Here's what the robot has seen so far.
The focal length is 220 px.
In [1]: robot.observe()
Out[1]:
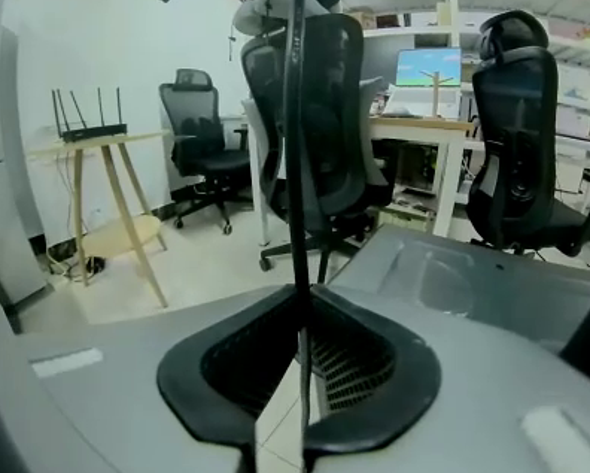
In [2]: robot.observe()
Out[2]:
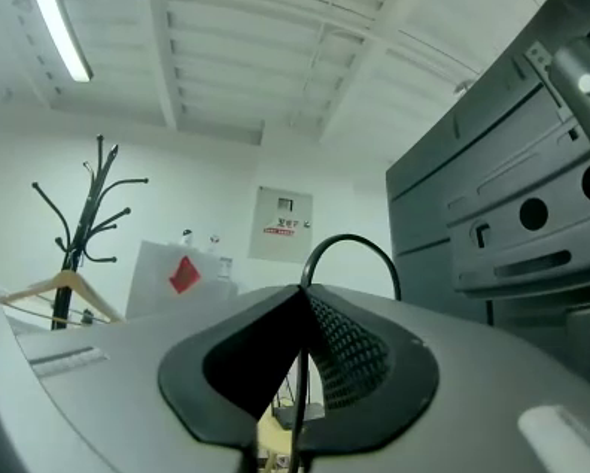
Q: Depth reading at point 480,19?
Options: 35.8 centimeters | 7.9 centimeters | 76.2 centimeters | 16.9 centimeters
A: 76.2 centimeters
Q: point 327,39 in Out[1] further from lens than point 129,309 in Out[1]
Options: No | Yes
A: No
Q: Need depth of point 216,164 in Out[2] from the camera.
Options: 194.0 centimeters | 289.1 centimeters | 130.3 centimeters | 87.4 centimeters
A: 194.0 centimeters
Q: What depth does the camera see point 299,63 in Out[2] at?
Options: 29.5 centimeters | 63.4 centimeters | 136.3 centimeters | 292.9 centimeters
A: 136.3 centimeters
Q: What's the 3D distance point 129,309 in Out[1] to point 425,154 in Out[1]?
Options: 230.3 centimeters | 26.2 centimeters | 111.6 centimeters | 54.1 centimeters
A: 230.3 centimeters
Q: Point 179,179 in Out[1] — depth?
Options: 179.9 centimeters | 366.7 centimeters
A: 179.9 centimeters
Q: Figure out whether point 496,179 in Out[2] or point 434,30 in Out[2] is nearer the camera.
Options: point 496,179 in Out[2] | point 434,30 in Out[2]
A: point 496,179 in Out[2]
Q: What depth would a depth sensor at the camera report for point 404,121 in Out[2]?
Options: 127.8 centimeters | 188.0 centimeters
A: 188.0 centimeters
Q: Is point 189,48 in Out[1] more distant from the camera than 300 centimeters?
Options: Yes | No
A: No
